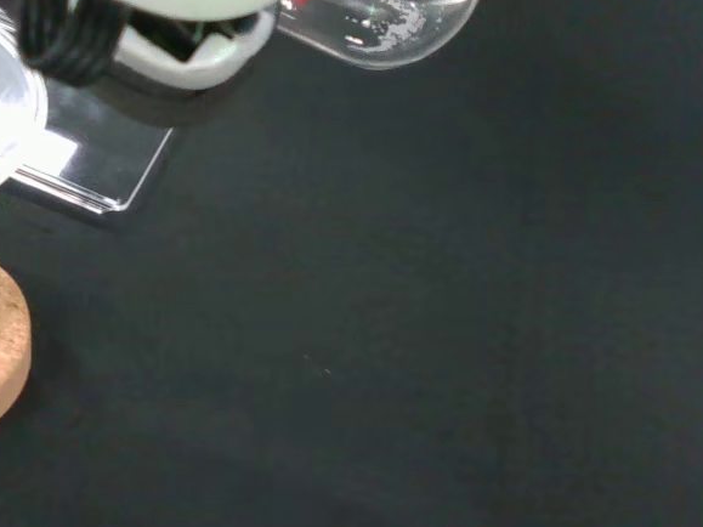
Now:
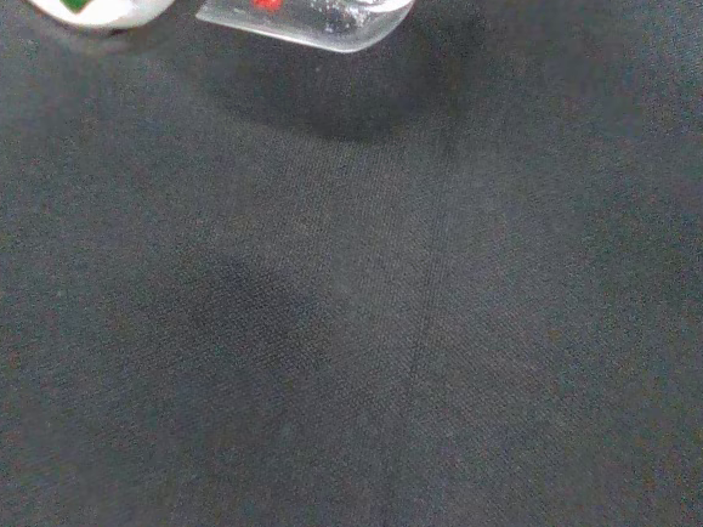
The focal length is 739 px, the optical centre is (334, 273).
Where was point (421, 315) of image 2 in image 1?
[512, 386]
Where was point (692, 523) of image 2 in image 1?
[609, 476]
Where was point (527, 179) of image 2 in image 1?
[547, 338]
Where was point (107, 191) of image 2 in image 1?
[396, 321]
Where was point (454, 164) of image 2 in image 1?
[520, 329]
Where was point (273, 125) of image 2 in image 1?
[453, 303]
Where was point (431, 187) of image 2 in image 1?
[512, 337]
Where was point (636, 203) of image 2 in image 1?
[588, 354]
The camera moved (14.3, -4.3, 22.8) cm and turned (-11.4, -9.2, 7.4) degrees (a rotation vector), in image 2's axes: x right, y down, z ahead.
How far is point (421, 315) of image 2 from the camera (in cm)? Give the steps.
In image 1: (512, 386)
Lens distortion: small
Corrected for the turn = (512, 386) rotated by (11.4, 9.2, -7.4) degrees = (646, 207)
Parallax in x = 646 - 421 = 225 px
Pixels from centre = 646 - 334 = 312 px
Depth = (focal length * move right - pixels from centre * move ahead) / parallax = (739 * 14.3 - 312 * 22.8) / 225 = (10567.7 - 7113.6) / 225 = 3454.1 / 225 = 15.4 cm
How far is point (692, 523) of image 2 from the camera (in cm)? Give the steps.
In image 1: (609, 476)
Lens distortion: small
Corrected for the turn = (609, 476) rotated by (11.4, 9.2, -7.4) degrees = (759, 288)
Parallax in y = 288 - 523 = -235 px
Pixels from centre = 288 - 273 = 15 px
Depth = (focal length * move down - pixels from centre * move ahead) / parallax = (739 * (-4.3) - 15 * 22.8) / (-235) = (-3177.7 - 342) / (-235) = -3519.7 / (-235) = 15.0 cm
